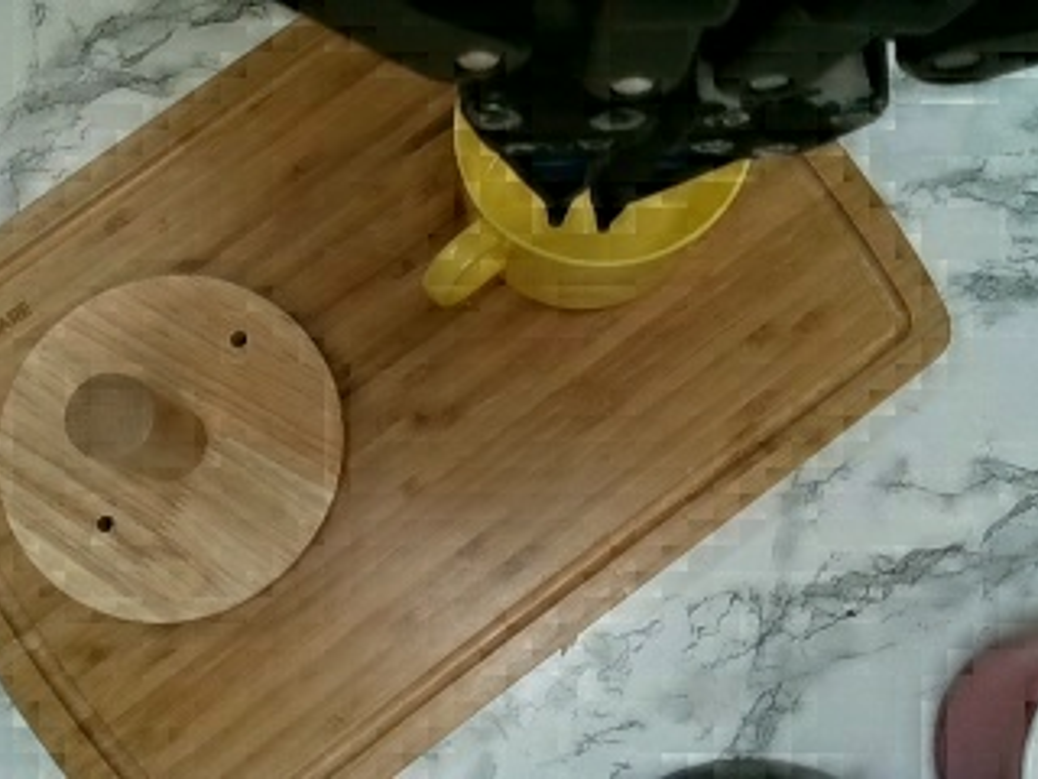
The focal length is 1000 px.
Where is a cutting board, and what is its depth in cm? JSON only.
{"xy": [514, 488], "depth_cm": 42.3}
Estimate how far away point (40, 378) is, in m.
0.42
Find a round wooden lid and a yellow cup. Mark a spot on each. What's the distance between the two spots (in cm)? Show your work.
Round wooden lid: at (173, 446), depth ≈ 37.1 cm
Yellow cup: at (585, 271), depth ≈ 37.1 cm
Gap in the image plane ≈ 16.6 cm
Depth gap = 37.1 − 37.1 = 0.0 cm
Total distance = √(gap in the image plane² + depth gap²) = √(16.6² + 0.0²) = 16.6 cm
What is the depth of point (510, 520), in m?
0.42
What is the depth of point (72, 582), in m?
0.40
